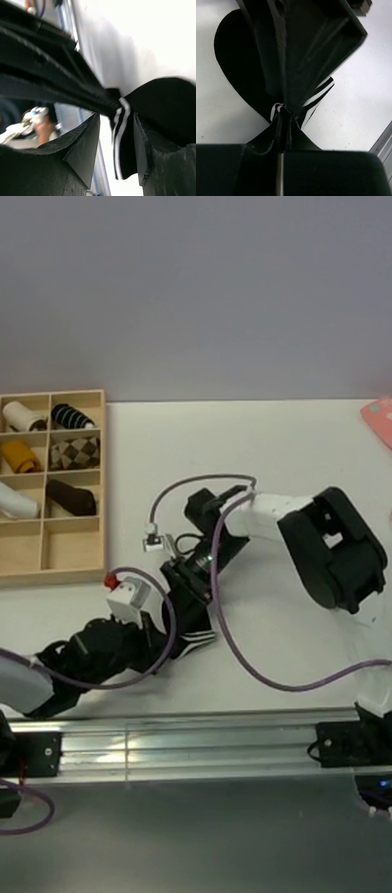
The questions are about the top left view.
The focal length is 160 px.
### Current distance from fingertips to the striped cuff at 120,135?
1.7 cm

